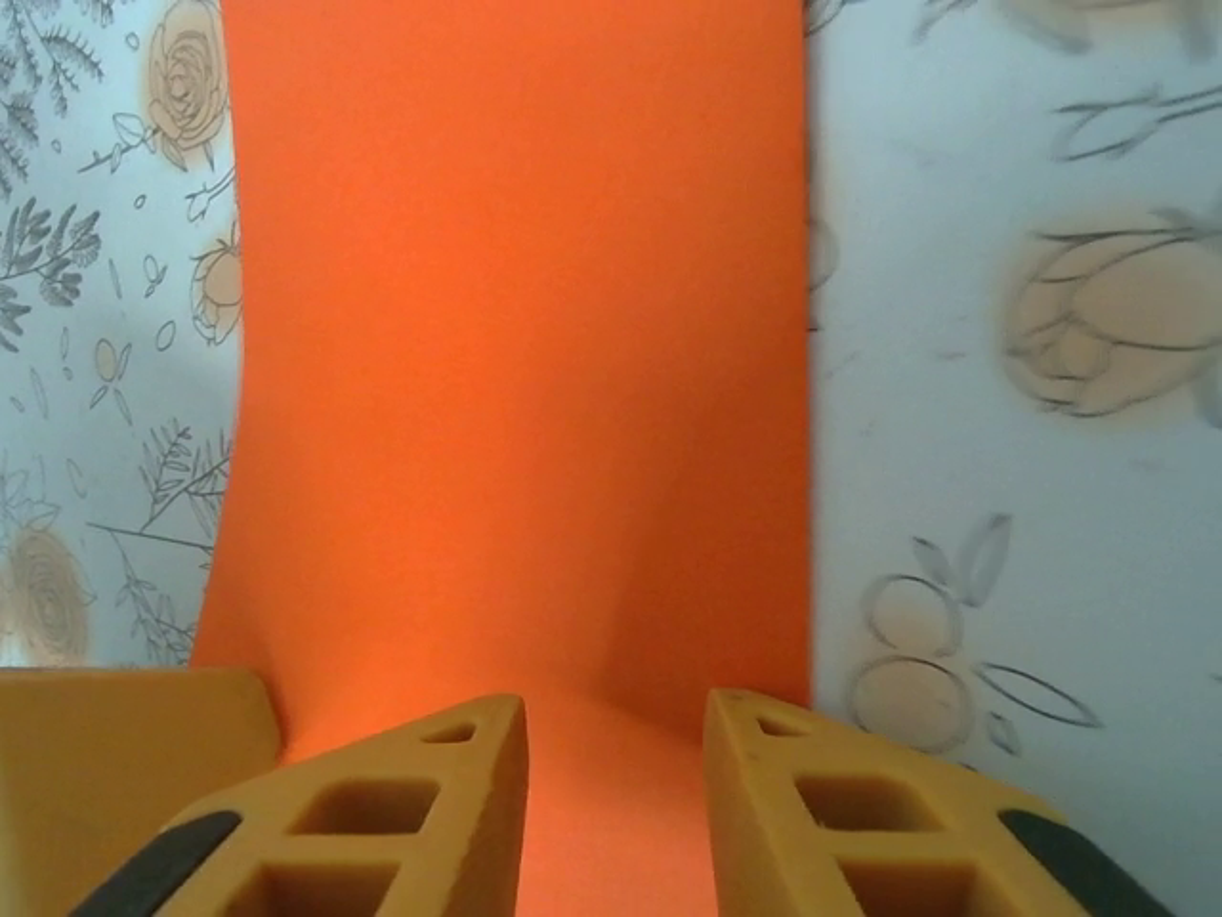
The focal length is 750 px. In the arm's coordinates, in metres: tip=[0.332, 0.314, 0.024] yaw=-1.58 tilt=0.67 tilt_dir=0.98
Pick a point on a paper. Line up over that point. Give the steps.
Paper: at (516, 344)
Where the gripper would land: (648, 709)
Offset right in the image ≈ -0.020 m
Offset up in the image ≈ 0.048 m
Image right, in the arm's axes = (cos(yaw), sin(yaw)) = (cos(-1.58), sin(-1.58)) = (-0.009, -1.000)
Image up, in the arm's axes = (-sin(yaw), cos(yaw)) = (1.000, -0.009)
Move = offset right * image right + offset up * image up = -0.020 * (-0.009, -1.000) + 0.048 * (1.000, -0.009) = (0.048, 0.020) m
New position = tip + move = (0.332, 0.314) + (0.048, 0.020) = (0.380, 0.334) m
Length of the move = sqrt(0.048^2 + 0.020^2) = 0.052 m
Lined up before moving (within 0.02 m)? 0.052 >= 0.02, so no
